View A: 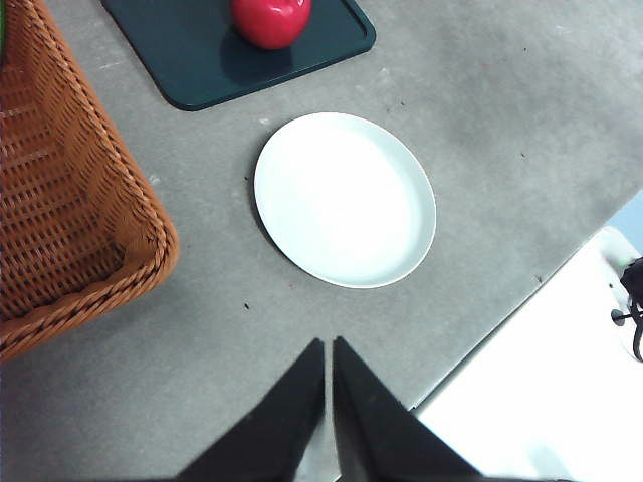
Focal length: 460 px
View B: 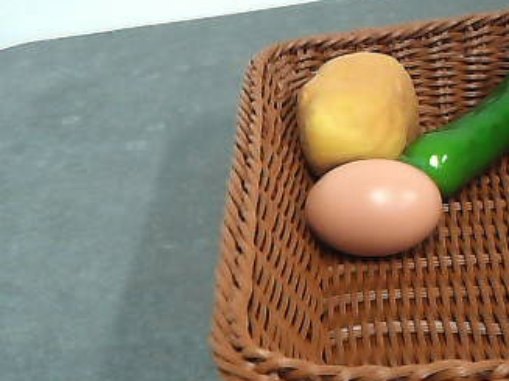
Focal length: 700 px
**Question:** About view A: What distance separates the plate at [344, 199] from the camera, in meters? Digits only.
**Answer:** 0.455

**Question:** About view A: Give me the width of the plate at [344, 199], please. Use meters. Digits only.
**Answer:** 0.190

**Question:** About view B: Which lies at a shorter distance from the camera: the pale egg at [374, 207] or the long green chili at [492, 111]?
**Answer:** pale egg

